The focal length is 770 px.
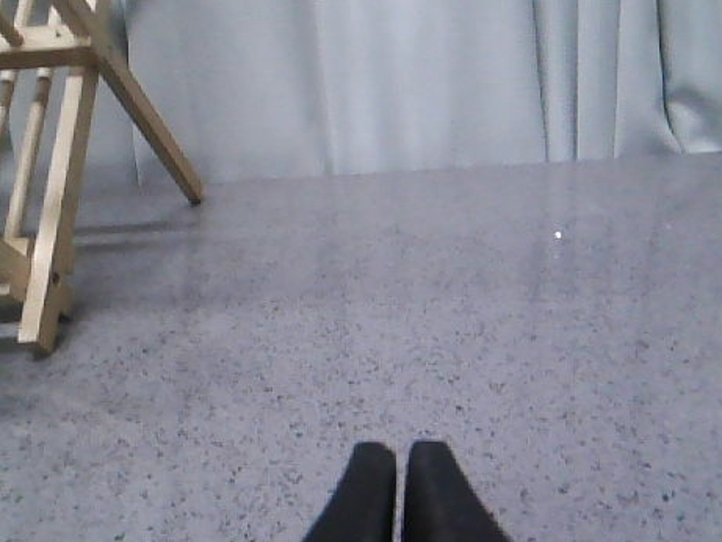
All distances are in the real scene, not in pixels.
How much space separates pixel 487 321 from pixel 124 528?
200 mm

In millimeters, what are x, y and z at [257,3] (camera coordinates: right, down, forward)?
(-86, -224, 659)

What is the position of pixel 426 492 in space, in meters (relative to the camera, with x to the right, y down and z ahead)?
(0.008, 0.027, 0.095)

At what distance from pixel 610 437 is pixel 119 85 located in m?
0.38

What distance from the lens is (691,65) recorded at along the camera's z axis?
25.55 inches

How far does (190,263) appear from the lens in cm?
52.1

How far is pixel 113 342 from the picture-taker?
41.4cm

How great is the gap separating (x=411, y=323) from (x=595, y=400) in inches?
4.51

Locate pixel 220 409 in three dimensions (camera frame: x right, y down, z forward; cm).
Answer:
(-6.1, 6.0, 33.7)

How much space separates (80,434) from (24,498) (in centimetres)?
4.1

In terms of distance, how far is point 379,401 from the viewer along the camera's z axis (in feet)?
1.08

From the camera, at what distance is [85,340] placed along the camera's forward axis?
0.42 m

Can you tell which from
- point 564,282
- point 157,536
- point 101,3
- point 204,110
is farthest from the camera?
point 204,110

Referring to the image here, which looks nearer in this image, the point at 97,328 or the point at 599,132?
the point at 97,328

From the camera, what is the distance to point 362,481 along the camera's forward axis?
0.10 meters

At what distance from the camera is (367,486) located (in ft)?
0.32

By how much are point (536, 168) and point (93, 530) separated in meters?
0.50

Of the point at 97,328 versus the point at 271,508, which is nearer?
the point at 271,508

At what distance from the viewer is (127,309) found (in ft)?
1.49

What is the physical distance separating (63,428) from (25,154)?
19.2 centimetres

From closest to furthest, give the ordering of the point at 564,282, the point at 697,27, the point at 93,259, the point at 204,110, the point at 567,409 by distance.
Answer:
the point at 567,409 < the point at 564,282 < the point at 93,259 < the point at 697,27 < the point at 204,110

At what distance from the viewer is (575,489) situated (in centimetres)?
26.2
